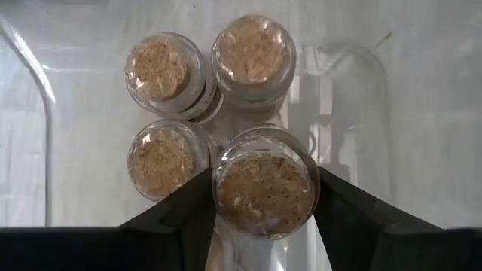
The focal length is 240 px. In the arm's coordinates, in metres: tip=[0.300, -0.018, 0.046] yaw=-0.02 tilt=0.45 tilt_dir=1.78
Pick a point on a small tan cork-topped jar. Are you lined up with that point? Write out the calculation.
Small tan cork-topped jar: pixel (263, 184)
Going straight down, the gripper lands at: (265, 180)
Gap right in the image ≈ 0.000 m
Gap up in the image ≈ 0.001 m
Image right, in the arm's axes = (cos(yaw), sin(yaw)) = (cos(-0.02), sin(-0.02)) = (1.000, -0.020)
Image up, in the arm's axes = (-sin(yaw), cos(yaw)) = (0.020, 1.000)
Move = gap right × image right + gap up × image up = 0.000 × (1.000, -0.020) + 0.001 × (0.020, 1.000) = (0.000, 0.001) m
Goal = tip + move = (0.300, -0.018) + (0.000, 0.001) = (0.300, -0.017) m
Length of the move = √(0.000² + 0.001²) = 0.001 m
Lined up (within 0.02 m)? 0.001 < 0.02, so yes
